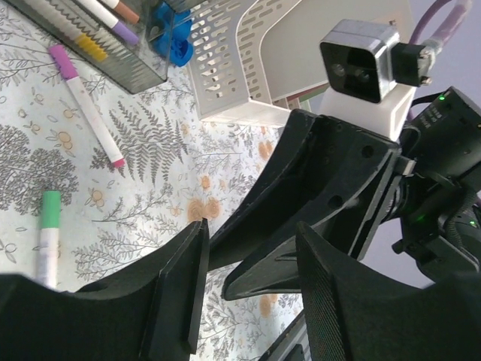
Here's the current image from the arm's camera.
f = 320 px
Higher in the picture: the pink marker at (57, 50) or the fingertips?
the pink marker at (57, 50)

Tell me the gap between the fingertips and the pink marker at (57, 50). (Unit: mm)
approximately 270mm

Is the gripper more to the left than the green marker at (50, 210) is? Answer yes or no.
no

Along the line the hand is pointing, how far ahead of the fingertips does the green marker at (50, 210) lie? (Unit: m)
approximately 0.070m

